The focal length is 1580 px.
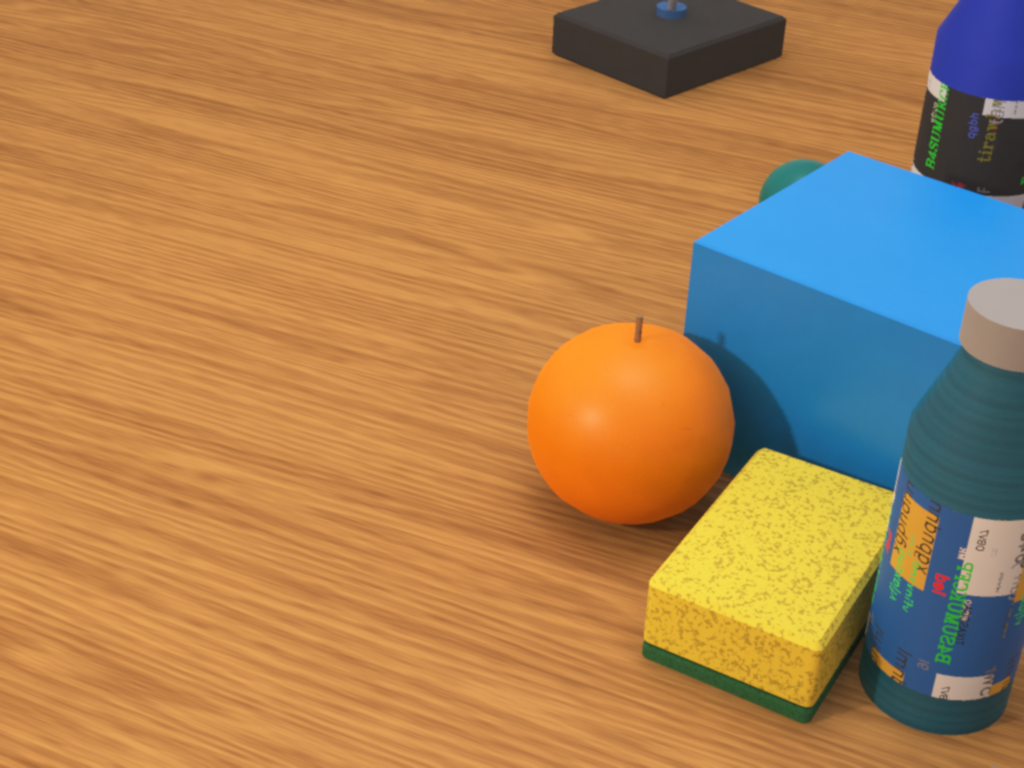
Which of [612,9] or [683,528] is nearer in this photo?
[683,528]

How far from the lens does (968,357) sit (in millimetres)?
441

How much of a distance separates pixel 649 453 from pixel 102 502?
202mm

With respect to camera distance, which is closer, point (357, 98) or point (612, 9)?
point (357, 98)

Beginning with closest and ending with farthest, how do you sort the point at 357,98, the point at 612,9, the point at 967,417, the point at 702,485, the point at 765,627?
the point at 967,417 → the point at 765,627 → the point at 702,485 → the point at 357,98 → the point at 612,9

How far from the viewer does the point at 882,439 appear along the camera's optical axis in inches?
21.64

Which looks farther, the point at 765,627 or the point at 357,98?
the point at 357,98

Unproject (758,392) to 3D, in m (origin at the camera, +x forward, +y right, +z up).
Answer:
(0.578, 0.090, -0.003)

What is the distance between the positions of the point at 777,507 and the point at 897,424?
5.2 cm

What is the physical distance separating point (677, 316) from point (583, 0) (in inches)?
16.74

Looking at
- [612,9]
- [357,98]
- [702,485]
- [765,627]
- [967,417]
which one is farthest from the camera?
[612,9]

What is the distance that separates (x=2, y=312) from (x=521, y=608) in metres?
0.294

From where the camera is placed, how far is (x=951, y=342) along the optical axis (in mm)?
516

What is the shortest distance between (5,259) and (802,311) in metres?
0.383

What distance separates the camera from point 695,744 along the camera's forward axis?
48.4 cm

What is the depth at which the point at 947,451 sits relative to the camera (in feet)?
1.457

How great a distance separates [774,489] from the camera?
542mm

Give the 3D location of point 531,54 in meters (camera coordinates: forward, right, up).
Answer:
(0.975, 0.012, 0.204)

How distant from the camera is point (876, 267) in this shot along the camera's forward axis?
556mm

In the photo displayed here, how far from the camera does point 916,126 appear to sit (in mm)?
900

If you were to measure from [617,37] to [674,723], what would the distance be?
1.764ft

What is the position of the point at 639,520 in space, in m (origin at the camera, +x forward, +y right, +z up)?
(0.556, 0.045, -0.048)

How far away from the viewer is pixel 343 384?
65.0cm
